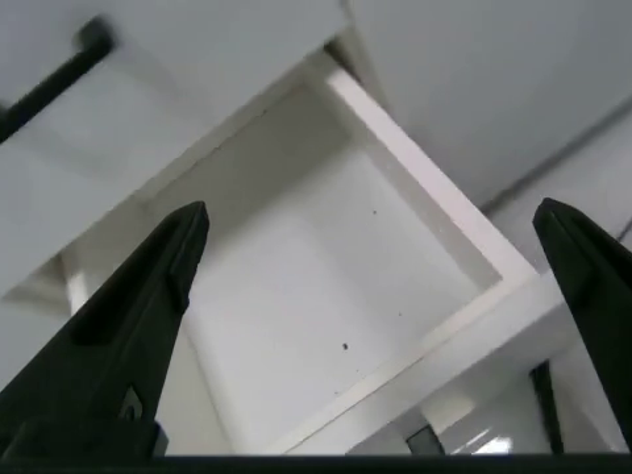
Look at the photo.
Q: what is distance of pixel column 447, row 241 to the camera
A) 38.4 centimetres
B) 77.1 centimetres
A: A
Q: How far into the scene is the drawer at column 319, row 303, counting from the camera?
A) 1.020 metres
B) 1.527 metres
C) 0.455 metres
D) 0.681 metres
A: C
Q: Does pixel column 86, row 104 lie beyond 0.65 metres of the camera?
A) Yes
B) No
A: B
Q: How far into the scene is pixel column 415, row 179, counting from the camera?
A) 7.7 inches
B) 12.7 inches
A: B
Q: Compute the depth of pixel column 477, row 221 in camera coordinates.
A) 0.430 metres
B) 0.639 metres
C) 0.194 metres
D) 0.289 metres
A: D
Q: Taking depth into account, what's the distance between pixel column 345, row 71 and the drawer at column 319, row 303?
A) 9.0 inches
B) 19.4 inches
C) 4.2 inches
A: A
